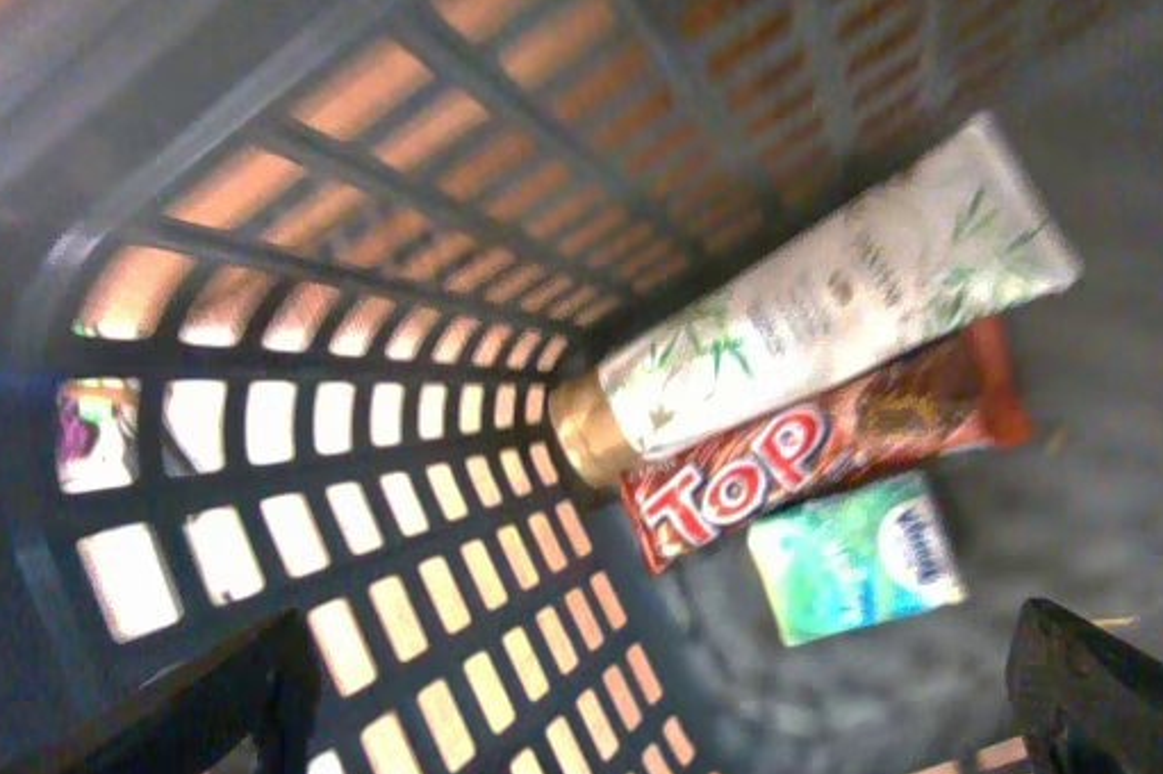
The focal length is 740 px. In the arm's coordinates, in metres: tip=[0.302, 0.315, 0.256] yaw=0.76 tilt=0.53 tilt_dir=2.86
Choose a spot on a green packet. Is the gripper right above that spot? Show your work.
Green packet: pixel (852, 552)
Where the gripper would land: (819, 466)
Offset right in the picture ≈ 0.014 m
Offset up in the picture ≈ -0.033 m
Picture right, in the arm's axes = (cos(yaw), sin(yaw)) = (cos(0.76), sin(0.76)) = (0.725, 0.689)
Picture up, in the arm's axes = (-sin(yaw), cos(yaw)) = (-0.689, 0.725)
Move = offset right × picture right + offset up × picture up = 0.014 × (0.725, 0.689) + (-0.033) × (-0.689, 0.725) = (0.033, -0.014) m
Goal = tip + move = (0.302, 0.315) + (0.033, -0.014) = (0.335, 0.301) m
Distance to move = √(0.033² + (-0.014)²) = 0.036 m
Lined up (within 0.02 m)? 0.036 ≥ 0.02, so no
